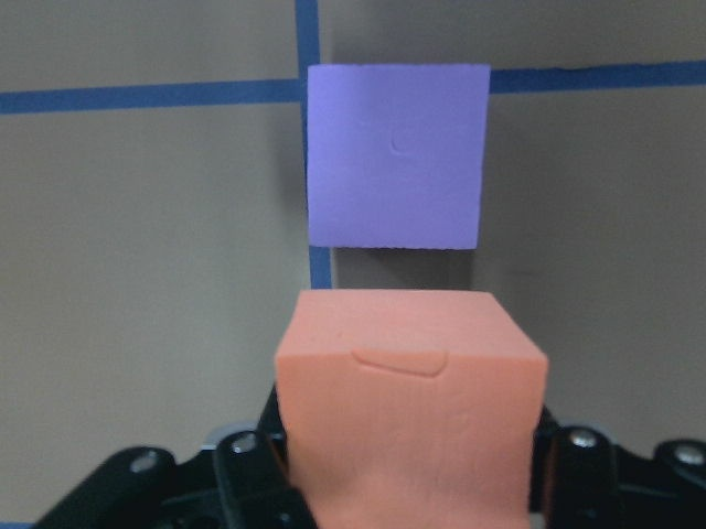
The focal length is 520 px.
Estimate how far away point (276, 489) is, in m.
0.09
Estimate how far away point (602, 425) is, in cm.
25.6
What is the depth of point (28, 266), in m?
0.26
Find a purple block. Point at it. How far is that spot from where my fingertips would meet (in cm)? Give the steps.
Where the fingertips would meet: at (399, 387), depth ≈ 15.9 cm
Purple block: at (398, 129), depth ≈ 16.9 cm
Forward = object depth − fingertip depth = 16.9 − 15.9 = 1.0 cm
Right of the fingertips ≈ 0.1 cm
Down from the fingertips ≈ -8.2 cm
Straight-line distance = √(forward² + right² + down²) = √(1.0² + 0.1² + (-8.2)²) = 8.3 cm
